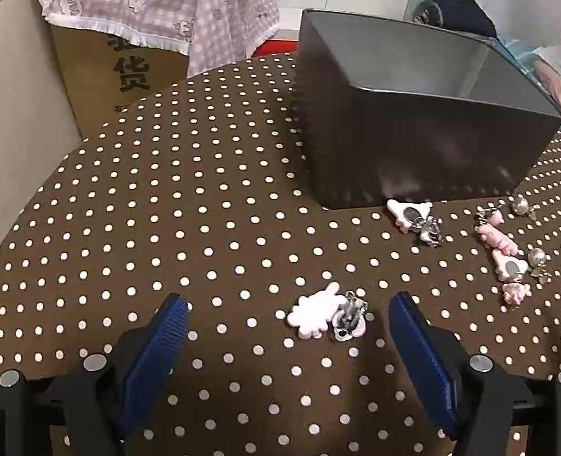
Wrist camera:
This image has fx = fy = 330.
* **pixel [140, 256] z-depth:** 13.8 centimeters
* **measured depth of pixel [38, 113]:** 63.4 centimeters
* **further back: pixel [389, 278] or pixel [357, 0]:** pixel [357, 0]
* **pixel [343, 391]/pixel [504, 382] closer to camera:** pixel [504, 382]
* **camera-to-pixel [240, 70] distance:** 23.6 centimeters
